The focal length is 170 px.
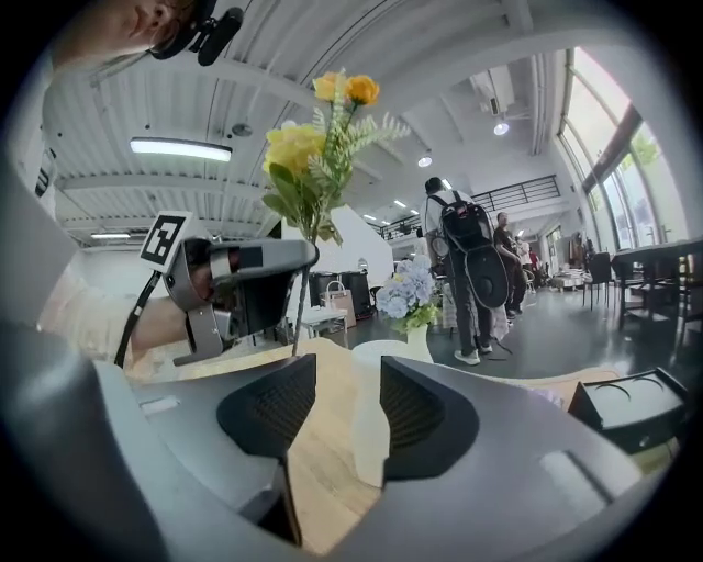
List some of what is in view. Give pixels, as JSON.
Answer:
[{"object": "vase", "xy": [371, 417]}]

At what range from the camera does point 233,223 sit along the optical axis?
3.548m

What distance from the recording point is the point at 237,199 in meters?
2.715

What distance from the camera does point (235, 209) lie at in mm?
3027

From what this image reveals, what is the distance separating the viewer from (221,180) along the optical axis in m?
2.073

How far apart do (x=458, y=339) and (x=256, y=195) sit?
3.717 m

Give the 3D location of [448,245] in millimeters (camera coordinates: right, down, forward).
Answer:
(798, -233, 1189)

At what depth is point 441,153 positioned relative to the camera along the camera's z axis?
524.7cm

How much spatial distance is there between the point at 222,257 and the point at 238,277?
0.024 meters

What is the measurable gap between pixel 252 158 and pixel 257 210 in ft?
5.379

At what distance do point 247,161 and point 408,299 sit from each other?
2.709m

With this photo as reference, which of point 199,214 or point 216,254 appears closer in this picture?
point 216,254

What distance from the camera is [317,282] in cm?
277.0

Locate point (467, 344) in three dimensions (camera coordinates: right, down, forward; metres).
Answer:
(1.101, 0.642, 1.274)

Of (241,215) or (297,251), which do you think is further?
(241,215)

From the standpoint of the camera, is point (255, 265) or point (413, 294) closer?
point (255, 265)

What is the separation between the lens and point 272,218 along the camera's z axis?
11.085ft

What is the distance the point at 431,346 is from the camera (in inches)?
66.98
